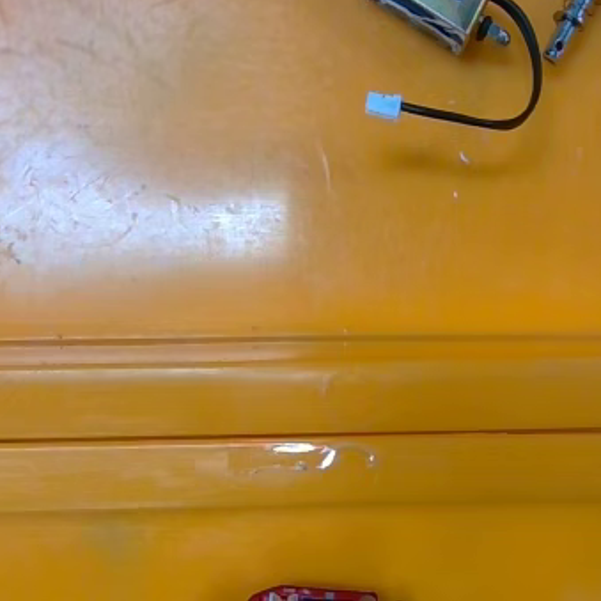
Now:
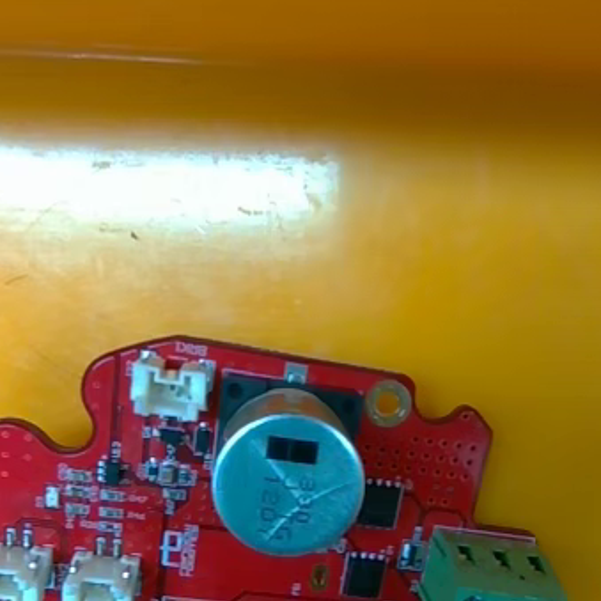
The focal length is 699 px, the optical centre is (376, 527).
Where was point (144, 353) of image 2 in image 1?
[271, 593]
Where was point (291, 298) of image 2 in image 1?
[324, 563]
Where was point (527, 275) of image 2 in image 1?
[419, 548]
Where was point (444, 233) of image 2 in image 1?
[384, 535]
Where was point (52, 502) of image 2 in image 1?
out of view
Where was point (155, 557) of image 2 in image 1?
out of view
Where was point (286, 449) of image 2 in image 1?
out of view
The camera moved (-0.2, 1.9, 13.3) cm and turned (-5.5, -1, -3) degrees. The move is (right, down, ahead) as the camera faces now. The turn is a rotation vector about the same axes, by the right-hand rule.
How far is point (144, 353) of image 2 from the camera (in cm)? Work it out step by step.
Match in image 1: (271, 593)
Lens distortion: small
With the camera's turn undone = (271, 593) rotated by (5.5, 1, 3) degrees = (282, 520)
Shift in y = 520 - 353 = 167 px
Pixels from centre = 520 - 527 = -7 px
Depth = (focal length · move down - pixels from centre · move ahead) / shift = (699 · 1.9 - (-7) · 13.3) / 167 = (1328.1 - (-93.1)) / 167 = 1421.2 / 167 = 8.5 cm
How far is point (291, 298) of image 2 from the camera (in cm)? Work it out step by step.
Match in image 1: (324, 563)
Lens distortion: small
With the camera's turn undone = (324, 563) rotated by (5.5, 1, 3) degrees = (336, 493)
Shift in y = 493 - 298 = 195 px
Pixels from centre = 493 - 527 = -34 px
Depth = (focal length · move down - pixels from centre · move ahead) / shift = (699 · 1.9 - (-34) · 13.3) / 195 = (1328.1 - (-452.2)) / 195 = 1780.3 / 195 = 9.1 cm
